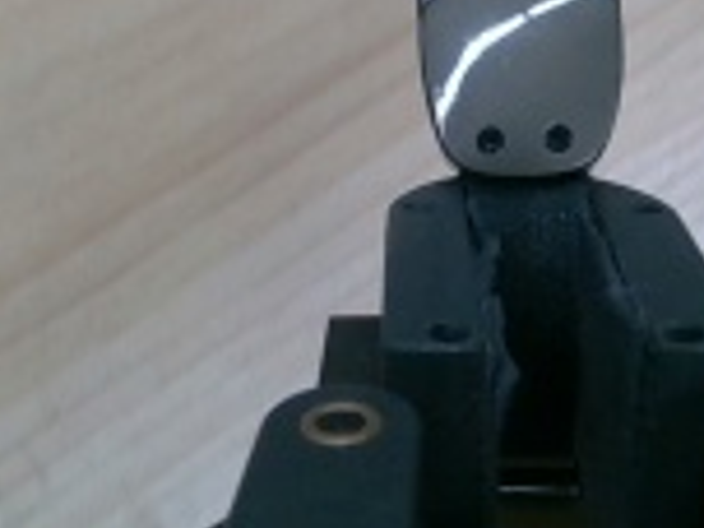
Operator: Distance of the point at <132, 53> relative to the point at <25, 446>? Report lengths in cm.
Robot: 9.2 cm.
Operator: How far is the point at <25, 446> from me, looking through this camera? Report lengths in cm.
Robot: 20.2 cm.
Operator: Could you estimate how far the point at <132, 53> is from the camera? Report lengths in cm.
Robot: 23.6 cm.
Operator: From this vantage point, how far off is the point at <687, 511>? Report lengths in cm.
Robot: 8.1 cm.
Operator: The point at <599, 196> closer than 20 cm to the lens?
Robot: Yep.
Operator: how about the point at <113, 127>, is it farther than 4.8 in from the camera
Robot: Yep.
